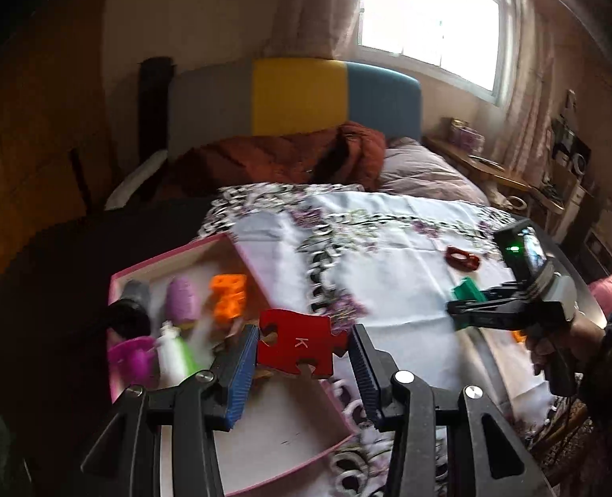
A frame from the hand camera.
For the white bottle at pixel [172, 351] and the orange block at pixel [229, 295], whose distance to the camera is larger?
the orange block

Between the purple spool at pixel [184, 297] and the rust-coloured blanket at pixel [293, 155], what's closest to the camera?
the purple spool

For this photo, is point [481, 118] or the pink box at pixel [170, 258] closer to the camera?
the pink box at pixel [170, 258]

